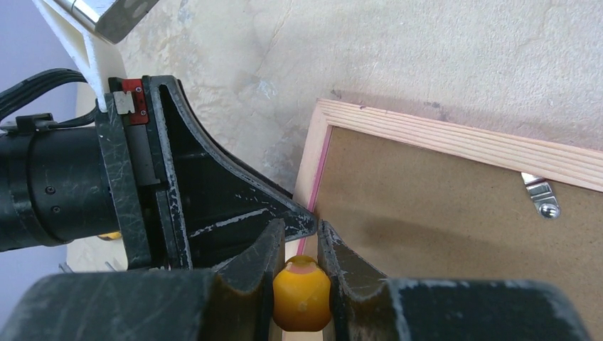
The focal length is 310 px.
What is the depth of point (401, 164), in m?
0.166
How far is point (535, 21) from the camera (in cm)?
13.9
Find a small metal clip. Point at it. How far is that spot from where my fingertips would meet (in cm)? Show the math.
Where the fingertips would meet: at (303, 229), depth: about 14.8 cm
Small metal clip: at (539, 188), depth: about 12.7 cm
Ahead = object depth - fingertip depth = 12.7 - 14.8 = -2.1 cm
Right of the fingertips: about 9.9 cm
Down from the fingertips: about -2.0 cm
Distance = sqrt(ahead^2 + right^2 + down^2) = sqrt((-2.1)^2 + 9.9^2 + (-2.0)^2) = 10.3 cm
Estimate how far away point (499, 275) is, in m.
0.137
